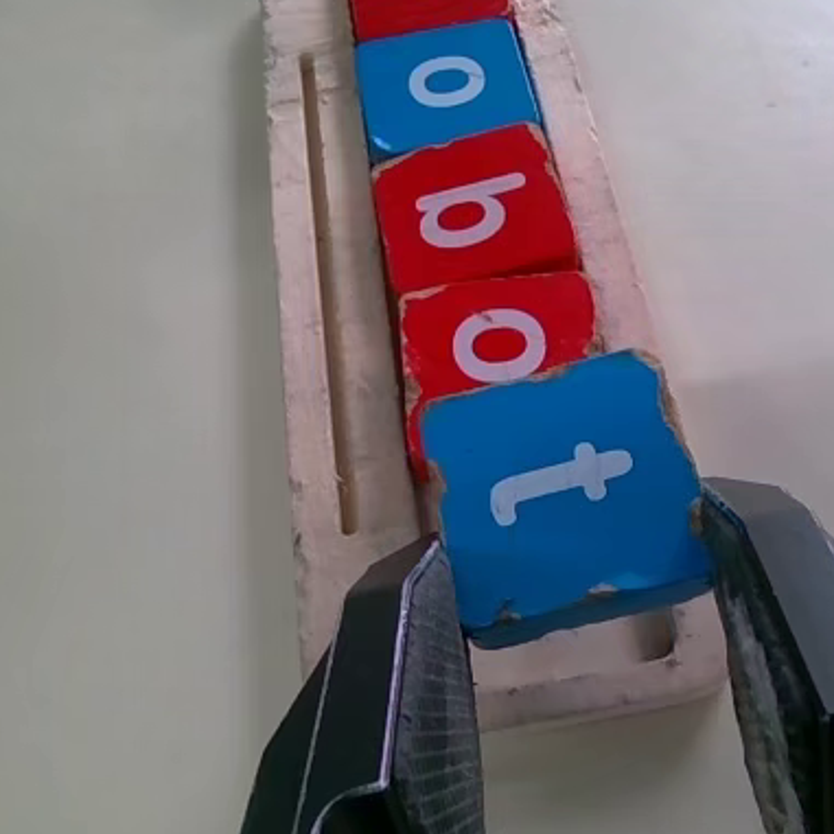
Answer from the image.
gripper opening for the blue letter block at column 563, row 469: 3.0 cm.
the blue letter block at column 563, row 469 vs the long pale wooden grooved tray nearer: The blue letter block.
